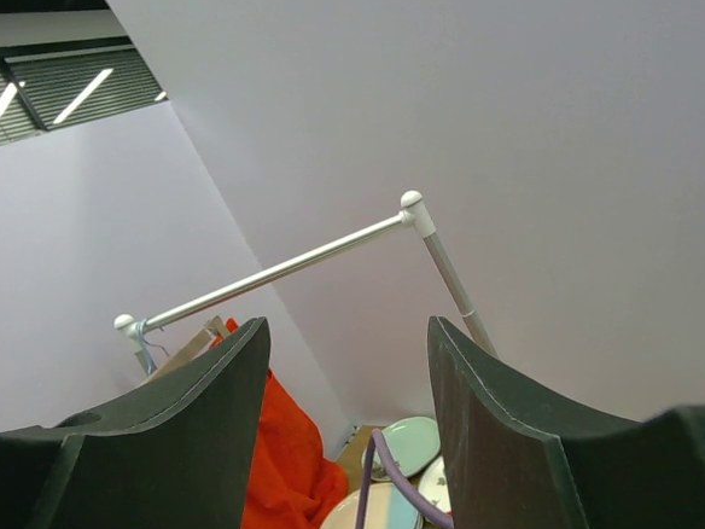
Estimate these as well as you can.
1. camera distance: point (650, 410) less than point (180, 36)? Return a boolean.
True
2. From the camera, how far is point (188, 118)?
Around 42.8 inches
3. What depth would a depth sensor at the camera report for point (314, 289)?
Around 44.4 inches
